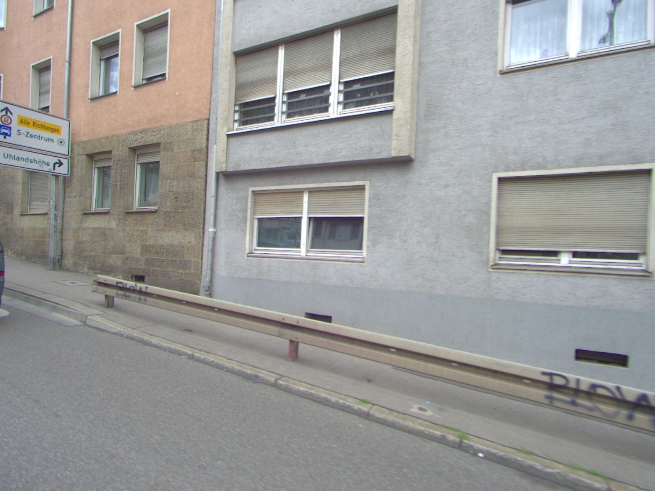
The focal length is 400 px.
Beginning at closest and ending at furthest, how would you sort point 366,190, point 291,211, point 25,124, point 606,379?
point 606,379
point 366,190
point 291,211
point 25,124

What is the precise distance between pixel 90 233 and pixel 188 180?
3842 millimetres

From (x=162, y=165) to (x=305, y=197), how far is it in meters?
3.91

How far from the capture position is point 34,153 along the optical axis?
10189 millimetres

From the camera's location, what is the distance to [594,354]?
5538 millimetres

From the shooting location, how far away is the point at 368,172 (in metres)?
6.85

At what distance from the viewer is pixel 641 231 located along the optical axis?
5226 millimetres

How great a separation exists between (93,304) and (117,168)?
4.36m

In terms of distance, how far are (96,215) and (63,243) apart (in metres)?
1.70

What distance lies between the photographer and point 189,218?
28.8ft

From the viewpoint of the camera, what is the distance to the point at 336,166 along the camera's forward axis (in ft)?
23.5

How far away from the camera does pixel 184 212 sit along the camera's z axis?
8.87 m

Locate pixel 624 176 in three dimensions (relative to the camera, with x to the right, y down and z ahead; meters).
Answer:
(3.74, -0.84, 5.33)

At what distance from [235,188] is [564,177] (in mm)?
5702

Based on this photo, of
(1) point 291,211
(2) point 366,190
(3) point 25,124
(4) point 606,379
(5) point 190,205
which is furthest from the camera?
(3) point 25,124

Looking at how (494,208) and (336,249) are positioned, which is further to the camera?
(336,249)

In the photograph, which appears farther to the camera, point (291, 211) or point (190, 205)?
point (190, 205)

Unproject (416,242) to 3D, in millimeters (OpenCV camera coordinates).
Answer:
(1389, -53, 6424)

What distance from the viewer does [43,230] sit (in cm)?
1172

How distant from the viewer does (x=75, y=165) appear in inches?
432

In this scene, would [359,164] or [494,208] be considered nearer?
[494,208]

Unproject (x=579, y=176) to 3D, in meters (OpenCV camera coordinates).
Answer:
(3.32, -0.88, 5.54)

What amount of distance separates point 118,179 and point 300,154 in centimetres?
552
